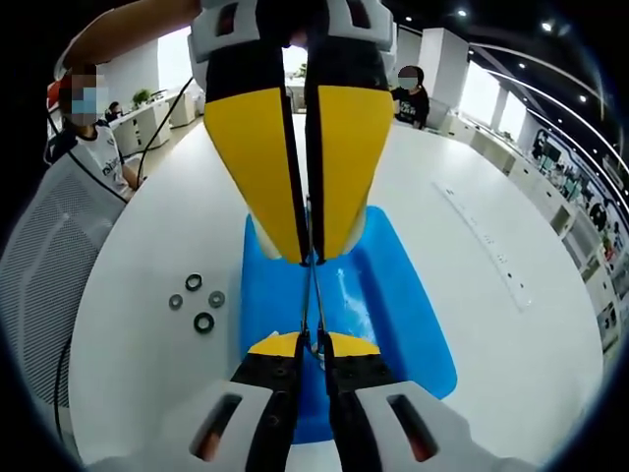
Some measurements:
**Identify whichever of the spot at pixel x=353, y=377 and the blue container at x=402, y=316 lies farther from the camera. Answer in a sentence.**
My answer is the blue container at x=402, y=316.

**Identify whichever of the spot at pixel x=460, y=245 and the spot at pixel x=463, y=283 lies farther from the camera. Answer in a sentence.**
My answer is the spot at pixel x=460, y=245.

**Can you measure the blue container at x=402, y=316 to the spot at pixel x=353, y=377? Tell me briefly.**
About 94 mm.

